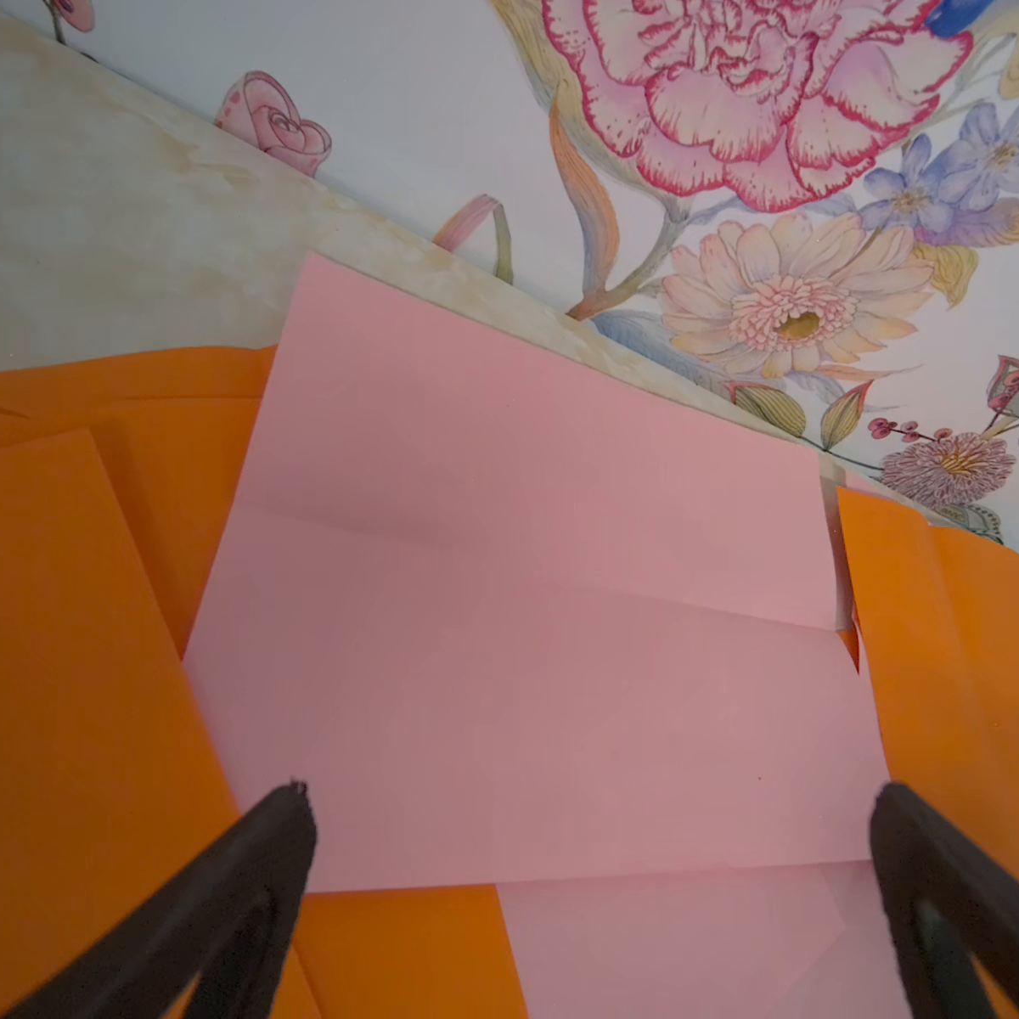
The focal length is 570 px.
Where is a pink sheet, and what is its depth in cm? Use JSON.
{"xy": [513, 631], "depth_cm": 22.3}
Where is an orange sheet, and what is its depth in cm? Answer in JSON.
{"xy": [949, 613], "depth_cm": 35.7}
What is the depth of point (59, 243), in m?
0.208
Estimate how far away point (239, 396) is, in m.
0.205
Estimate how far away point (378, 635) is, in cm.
19.3
